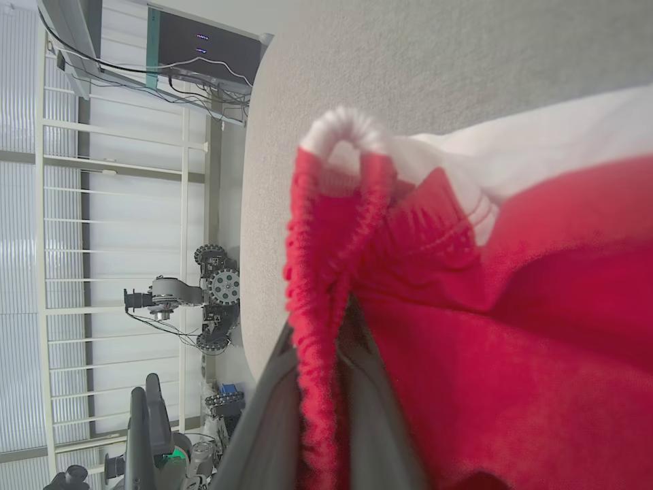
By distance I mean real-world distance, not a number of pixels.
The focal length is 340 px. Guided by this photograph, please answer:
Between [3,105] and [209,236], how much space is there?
113.2 centimetres

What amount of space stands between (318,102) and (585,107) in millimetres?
231

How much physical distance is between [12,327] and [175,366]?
0.835 m

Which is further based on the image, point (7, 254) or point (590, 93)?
point (7, 254)

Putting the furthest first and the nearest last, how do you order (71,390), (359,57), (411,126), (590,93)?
1. (71,390)
2. (359,57)
3. (411,126)
4. (590,93)

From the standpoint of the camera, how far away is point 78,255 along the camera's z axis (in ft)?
5.572

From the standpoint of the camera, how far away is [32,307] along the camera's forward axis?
163.3 cm

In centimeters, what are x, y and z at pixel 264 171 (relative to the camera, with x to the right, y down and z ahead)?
(-8.2, -9.8, 44.1)

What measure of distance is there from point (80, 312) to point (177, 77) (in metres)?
1.346

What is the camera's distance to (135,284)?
1.827m

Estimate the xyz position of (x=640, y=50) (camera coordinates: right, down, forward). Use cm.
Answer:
(9.3, -5.7, 9.5)

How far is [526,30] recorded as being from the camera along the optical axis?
13.0 cm

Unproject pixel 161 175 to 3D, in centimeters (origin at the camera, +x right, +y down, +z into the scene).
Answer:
(-91.2, -38.2, 182.0)

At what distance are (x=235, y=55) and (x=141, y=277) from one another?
1285mm

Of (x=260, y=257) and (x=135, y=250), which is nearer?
(x=260, y=257)

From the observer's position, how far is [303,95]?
0.341 metres

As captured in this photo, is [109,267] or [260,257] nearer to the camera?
[260,257]

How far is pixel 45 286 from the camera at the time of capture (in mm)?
1652

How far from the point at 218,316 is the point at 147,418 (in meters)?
1.271

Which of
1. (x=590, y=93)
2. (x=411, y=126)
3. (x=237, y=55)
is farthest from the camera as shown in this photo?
(x=237, y=55)

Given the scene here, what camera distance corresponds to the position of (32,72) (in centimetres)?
150.0

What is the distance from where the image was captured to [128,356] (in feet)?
6.107

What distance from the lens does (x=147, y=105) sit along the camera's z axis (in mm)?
1744
